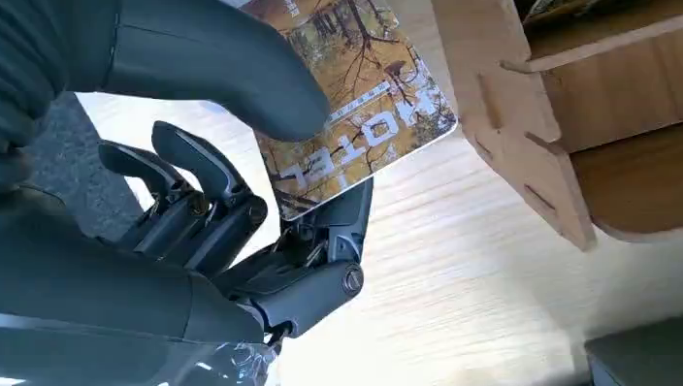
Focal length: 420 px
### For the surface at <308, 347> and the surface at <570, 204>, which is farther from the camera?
The surface at <308, 347>

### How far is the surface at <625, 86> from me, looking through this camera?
Roughly 9.8 inches

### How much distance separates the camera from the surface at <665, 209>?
Roughly 6.0 inches

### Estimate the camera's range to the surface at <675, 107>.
Roughly 9.9 inches

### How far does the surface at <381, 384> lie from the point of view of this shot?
Roughly 13.4 inches

